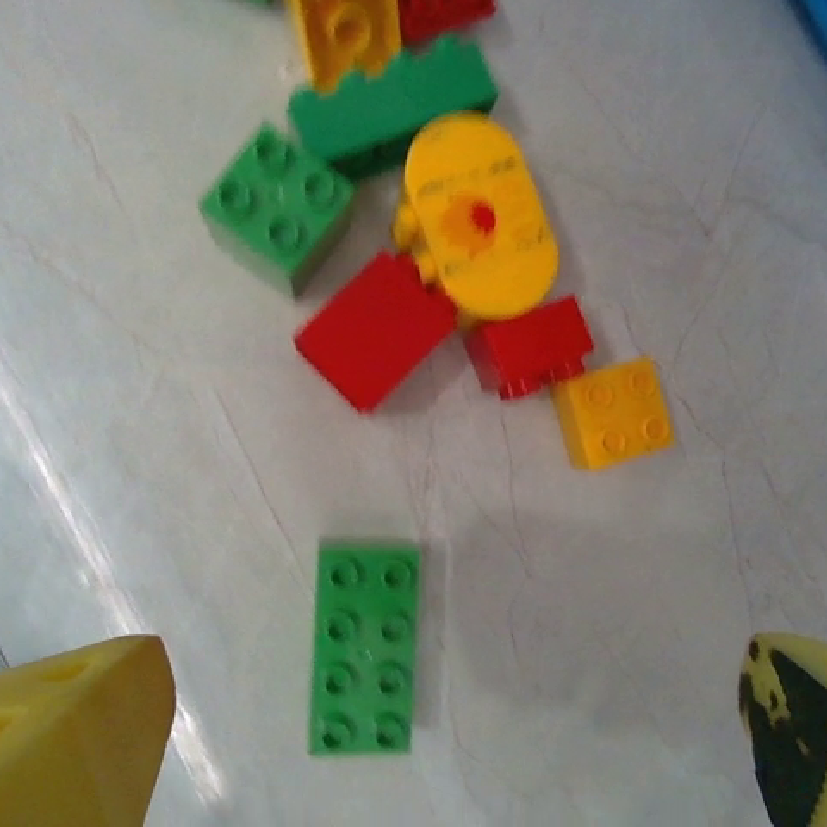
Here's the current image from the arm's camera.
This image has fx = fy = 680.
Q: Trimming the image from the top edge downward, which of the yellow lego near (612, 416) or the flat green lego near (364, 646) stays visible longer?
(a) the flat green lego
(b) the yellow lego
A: (a) the flat green lego
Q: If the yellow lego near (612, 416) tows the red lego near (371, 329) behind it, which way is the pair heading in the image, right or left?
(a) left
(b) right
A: (b) right
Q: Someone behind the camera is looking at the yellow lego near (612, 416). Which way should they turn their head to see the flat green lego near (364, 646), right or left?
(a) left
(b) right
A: (a) left
